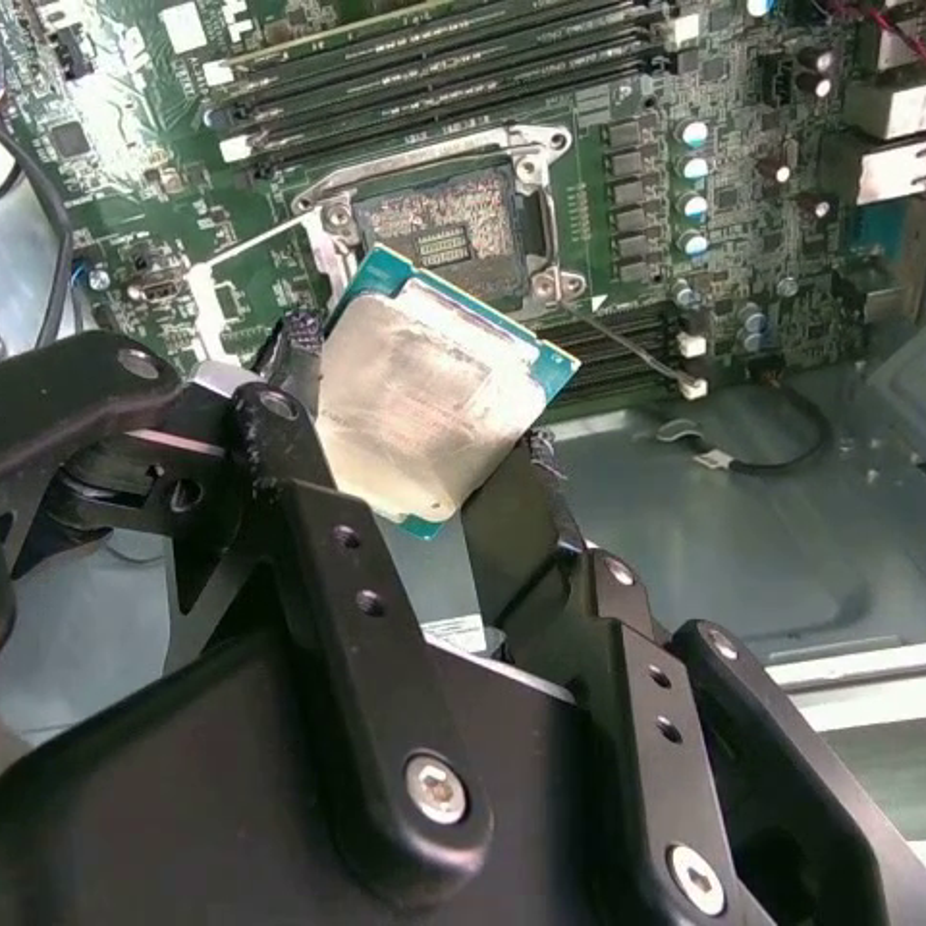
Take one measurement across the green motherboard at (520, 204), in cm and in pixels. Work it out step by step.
Actual size ≈ 30.2 cm
Edges: (68, 204), (903, 204)
Size in the image = 903 − 68 = 835 px
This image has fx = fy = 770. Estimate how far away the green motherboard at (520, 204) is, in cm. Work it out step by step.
Depth = focal length × actual size ÷ size in the image = 770 × 30.2 ÷ 835 = 27.8 cm
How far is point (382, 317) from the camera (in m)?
0.134
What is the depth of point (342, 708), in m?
0.066
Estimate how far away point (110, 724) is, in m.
0.063
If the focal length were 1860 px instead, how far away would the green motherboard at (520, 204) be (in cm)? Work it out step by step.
Depth = focal length × actual size ÷ size in the image = 1860 × 30.2 ÷ 835 = 67.3 cm
